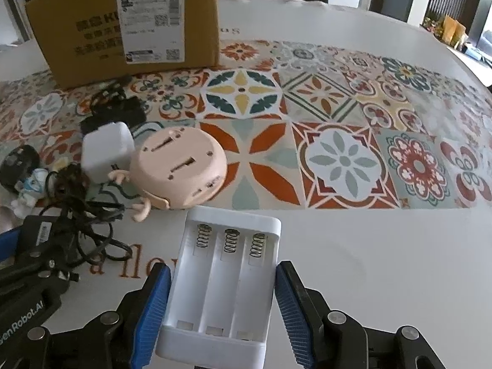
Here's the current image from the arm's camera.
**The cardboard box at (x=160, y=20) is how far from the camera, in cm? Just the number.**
22.9

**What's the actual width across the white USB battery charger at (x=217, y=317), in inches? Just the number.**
1.8

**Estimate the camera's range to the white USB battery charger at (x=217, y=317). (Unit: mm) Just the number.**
102

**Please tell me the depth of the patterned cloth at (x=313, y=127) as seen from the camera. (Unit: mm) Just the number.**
235

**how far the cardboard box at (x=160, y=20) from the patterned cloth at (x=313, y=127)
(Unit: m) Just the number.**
0.200

